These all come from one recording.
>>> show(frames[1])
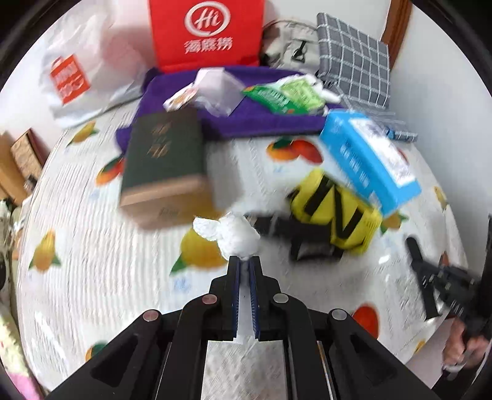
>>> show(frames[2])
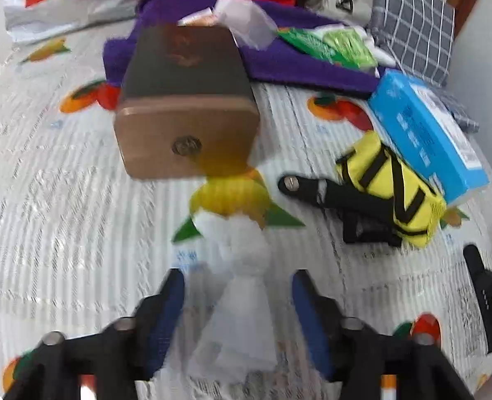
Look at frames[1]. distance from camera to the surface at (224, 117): 0.217 m
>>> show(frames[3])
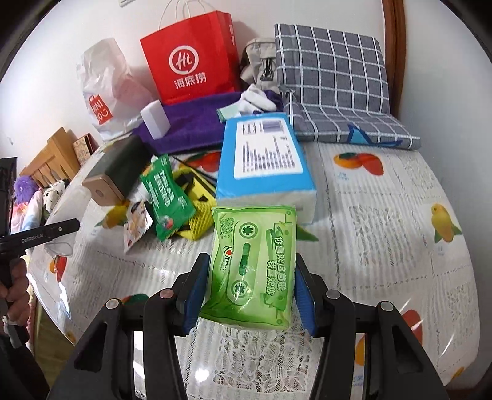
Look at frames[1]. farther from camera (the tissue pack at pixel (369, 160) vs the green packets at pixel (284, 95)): The green packets
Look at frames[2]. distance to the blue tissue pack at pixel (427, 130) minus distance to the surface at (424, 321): 0.048 m
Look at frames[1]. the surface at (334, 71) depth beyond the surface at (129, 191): 0.156 m
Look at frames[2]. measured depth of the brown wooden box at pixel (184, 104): 0.120 m
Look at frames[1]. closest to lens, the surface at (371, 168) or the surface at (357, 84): The surface at (371, 168)
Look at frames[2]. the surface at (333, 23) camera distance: 0.353 m
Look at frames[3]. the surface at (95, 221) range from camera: 0.249 m
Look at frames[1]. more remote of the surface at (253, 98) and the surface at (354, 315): The surface at (253, 98)
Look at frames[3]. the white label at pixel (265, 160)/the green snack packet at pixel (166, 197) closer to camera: The white label
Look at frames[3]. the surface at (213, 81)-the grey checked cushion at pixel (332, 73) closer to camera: The grey checked cushion at pixel (332, 73)
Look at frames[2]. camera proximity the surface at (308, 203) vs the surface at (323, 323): The surface at (323, 323)
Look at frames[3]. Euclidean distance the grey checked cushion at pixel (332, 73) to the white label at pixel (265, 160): 0.316 m
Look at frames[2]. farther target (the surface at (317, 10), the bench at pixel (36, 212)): The surface at (317, 10)
